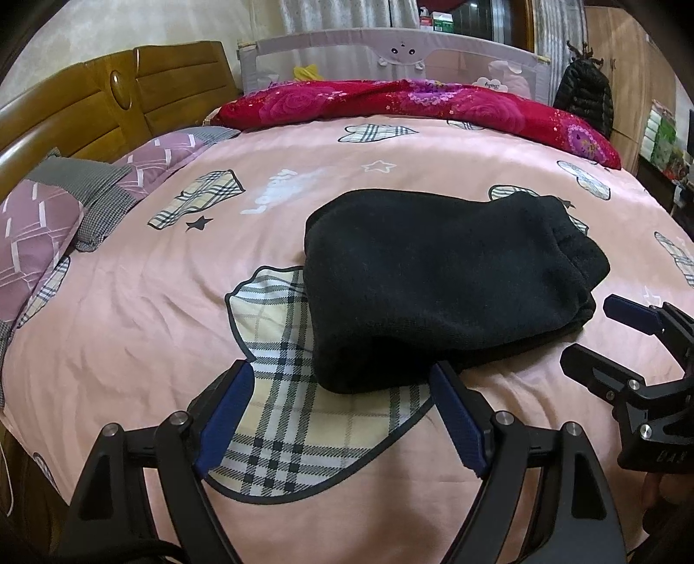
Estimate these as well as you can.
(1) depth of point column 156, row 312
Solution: 0.220 m.
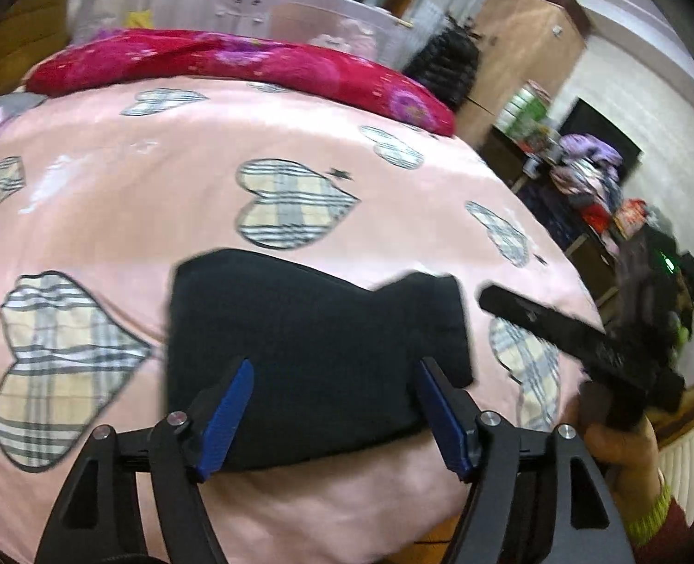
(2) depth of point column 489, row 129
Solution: 1.835 m.
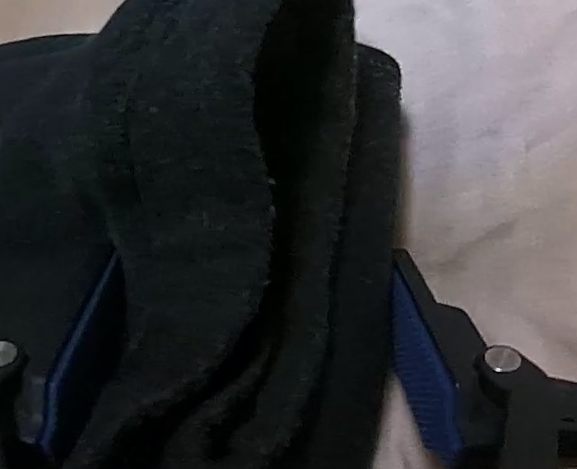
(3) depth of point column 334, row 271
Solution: 0.105 m.
